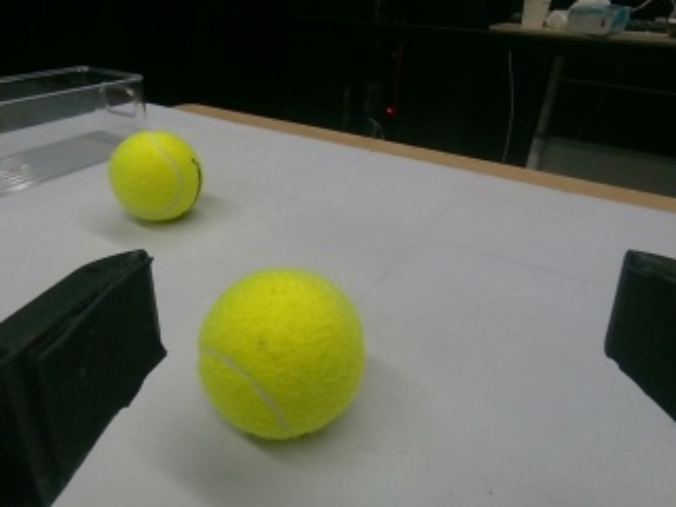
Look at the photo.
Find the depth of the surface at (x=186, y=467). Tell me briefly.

Roughly 7.0 inches from the viewpoint.

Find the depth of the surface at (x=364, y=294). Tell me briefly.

Roughly 11.0 inches from the viewpoint.

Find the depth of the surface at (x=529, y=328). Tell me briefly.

Roughly 10.1 inches from the viewpoint.

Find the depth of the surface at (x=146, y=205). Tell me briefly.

Roughly 12.6 inches from the viewpoint.

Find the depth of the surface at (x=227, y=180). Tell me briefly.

Roughly 16.5 inches from the viewpoint.

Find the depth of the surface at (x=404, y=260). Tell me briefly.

Roughly 12.3 inches from the viewpoint.

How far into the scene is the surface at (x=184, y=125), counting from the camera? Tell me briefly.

22.1 inches, roughly.

